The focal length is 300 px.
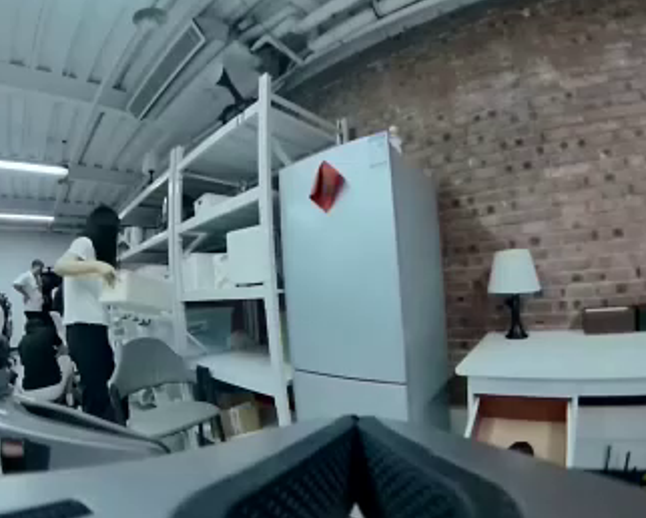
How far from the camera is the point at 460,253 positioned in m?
1.34

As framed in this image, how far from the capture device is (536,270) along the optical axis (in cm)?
111.7

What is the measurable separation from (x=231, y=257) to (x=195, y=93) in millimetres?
1744

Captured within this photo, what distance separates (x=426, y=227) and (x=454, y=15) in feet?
4.37

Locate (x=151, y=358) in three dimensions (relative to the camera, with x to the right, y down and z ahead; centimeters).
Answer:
(-91.0, 51.2, 146.9)

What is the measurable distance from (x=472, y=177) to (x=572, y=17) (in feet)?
3.36

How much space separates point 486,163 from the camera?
1.27 metres

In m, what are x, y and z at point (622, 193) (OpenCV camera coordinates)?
(1.222, -0.281, 0.883)

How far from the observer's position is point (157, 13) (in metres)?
1.35

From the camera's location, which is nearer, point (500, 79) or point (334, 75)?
point (500, 79)

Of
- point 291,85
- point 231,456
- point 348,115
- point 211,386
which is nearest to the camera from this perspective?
point 231,456

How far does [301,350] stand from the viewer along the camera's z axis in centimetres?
114.7

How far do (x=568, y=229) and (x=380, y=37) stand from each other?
159.6cm

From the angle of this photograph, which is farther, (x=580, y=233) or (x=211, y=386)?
(x=211, y=386)

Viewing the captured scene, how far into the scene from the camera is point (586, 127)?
97.1 centimetres

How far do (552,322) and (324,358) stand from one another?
3.214 feet

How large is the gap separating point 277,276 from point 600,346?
48.46 inches

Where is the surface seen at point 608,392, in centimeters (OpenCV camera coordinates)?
(75.3, 36.1, 55.8)

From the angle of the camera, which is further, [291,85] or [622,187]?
[291,85]

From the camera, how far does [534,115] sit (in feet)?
3.67

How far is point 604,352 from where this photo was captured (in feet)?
2.25

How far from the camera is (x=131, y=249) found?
2467 mm

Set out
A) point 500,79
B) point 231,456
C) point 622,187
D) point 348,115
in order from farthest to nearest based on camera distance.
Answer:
1. point 348,115
2. point 500,79
3. point 622,187
4. point 231,456
